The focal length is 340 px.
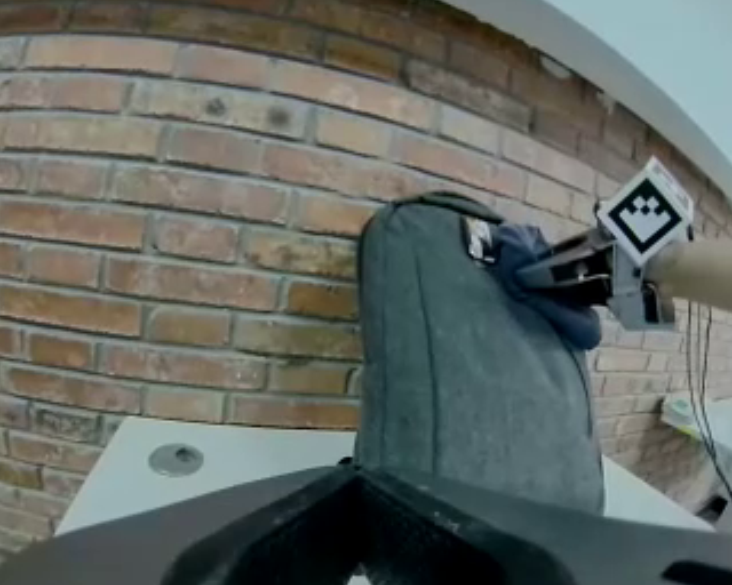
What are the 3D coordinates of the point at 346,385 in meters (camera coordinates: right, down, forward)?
(-0.029, 0.141, 0.512)

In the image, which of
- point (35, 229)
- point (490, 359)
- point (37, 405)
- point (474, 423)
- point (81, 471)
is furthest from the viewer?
point (81, 471)

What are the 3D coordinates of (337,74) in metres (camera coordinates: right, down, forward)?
(-0.037, -0.305, 0.435)

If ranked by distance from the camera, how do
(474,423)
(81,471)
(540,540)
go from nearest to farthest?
(540,540), (474,423), (81,471)

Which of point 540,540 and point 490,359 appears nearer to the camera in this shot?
point 540,540

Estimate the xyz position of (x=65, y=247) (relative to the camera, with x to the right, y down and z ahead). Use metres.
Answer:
(-0.397, -0.062, 0.364)

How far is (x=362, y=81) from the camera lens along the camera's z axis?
0.45m

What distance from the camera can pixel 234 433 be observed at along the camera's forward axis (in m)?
0.45

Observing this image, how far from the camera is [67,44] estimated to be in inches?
12.47

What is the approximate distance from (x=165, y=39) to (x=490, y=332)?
54.5cm

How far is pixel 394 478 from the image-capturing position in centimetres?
9.7

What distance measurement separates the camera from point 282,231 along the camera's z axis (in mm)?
450

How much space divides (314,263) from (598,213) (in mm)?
342

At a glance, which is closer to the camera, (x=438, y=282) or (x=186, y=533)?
(x=186, y=533)

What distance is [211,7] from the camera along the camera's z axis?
36.8cm

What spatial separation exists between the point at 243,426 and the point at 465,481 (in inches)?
13.67

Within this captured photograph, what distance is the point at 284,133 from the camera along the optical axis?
1.410 feet

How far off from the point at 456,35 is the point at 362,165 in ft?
0.91

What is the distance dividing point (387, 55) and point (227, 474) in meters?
0.60

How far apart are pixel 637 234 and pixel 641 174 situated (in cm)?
5.4

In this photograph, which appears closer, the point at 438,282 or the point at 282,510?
the point at 282,510

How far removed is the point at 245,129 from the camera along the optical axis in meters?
0.41

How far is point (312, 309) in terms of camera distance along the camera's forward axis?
0.48m
